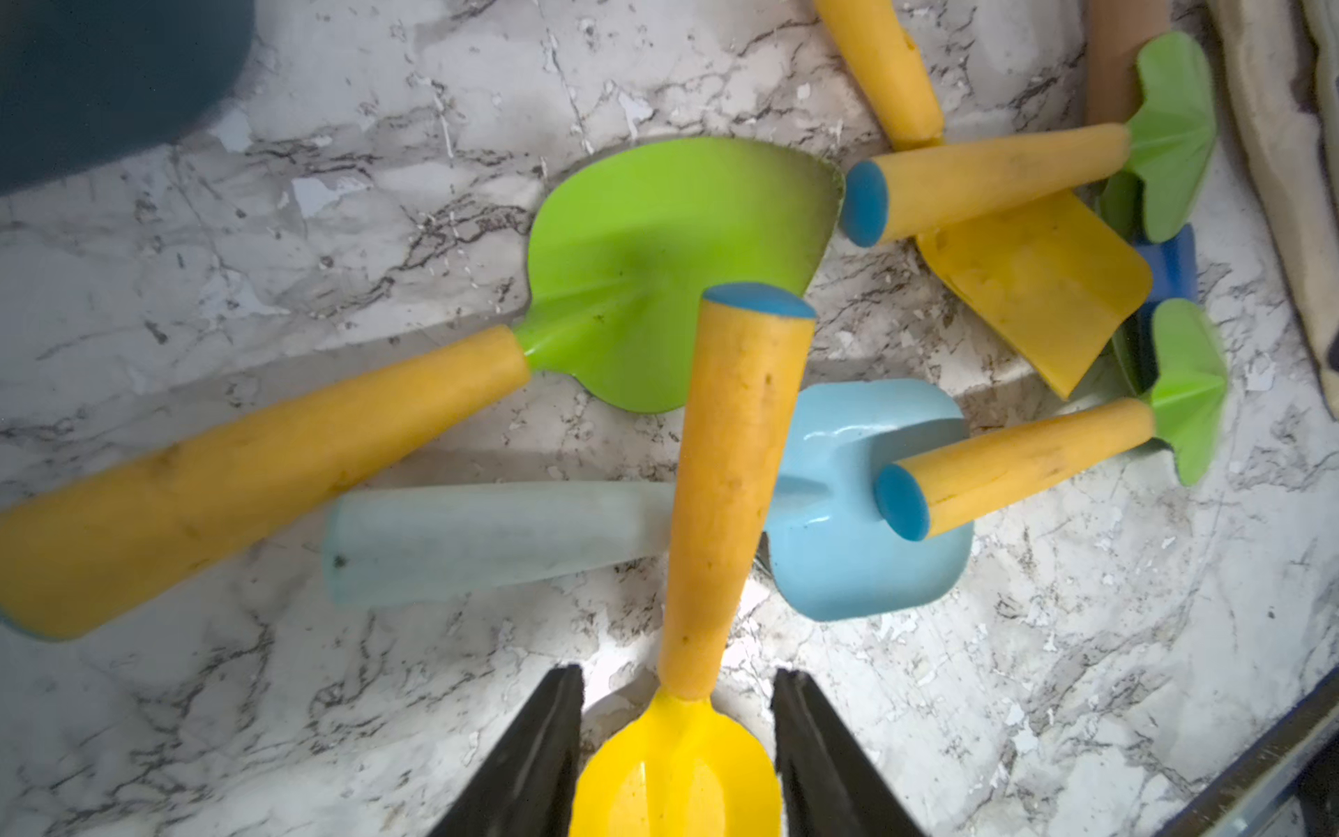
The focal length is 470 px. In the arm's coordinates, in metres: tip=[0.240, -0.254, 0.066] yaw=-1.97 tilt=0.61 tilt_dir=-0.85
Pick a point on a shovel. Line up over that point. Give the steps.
Shovel: pixel (681, 216)
Going straight down, the gripper lands at: (626, 611)
Gap right in the picture ≈ 0.015 m
Gap up in the picture ≈ 0.115 m
Picture right, in the arm's axes = (cos(yaw), sin(yaw)) = (cos(-1.97), sin(-1.97)) = (-0.389, -0.921)
Picture up, in the arm's axes = (-sin(yaw), cos(yaw)) = (0.921, -0.389)
Move = gap right * picture right + gap up * picture up = 0.015 * (-0.389, -0.921) + 0.115 * (0.921, -0.389) = (0.100, -0.059) m
New position = tip + move = (0.240, -0.254) + (0.100, -0.059) = (0.340, -0.313) m
Length of the move = sqrt(0.100^2 + (-0.059)^2) = 0.116 m
Lined up already (within 0.02 m)? 0.116 >= 0.02, so no
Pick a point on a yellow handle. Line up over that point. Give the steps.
Yellow handle: pixel (150, 542)
Going straight down, the gripper lands at: (626, 611)
Gap right in the picture ≈ -0.099 m
Gap up in the picture ≈ 0.030 m
Picture right, in the arm's axes = (cos(yaw), sin(yaw)) = (cos(-1.97), sin(-1.97)) = (-0.389, -0.921)
Picture up, in the arm's axes = (-sin(yaw), cos(yaw)) = (0.921, -0.389)
Move = gap right * picture right + gap up * picture up = -0.099 * (-0.389, -0.921) + 0.030 * (0.921, -0.389) = (0.066, 0.080) m
New position = tip + move = (0.240, -0.254) + (0.066, 0.080) = (0.306, -0.174) m
Length of the move = sqrt(0.066^2 + 0.080^2) = 0.104 m
Lined up already (within 0.02 m)? 0.104 >= 0.02, so no
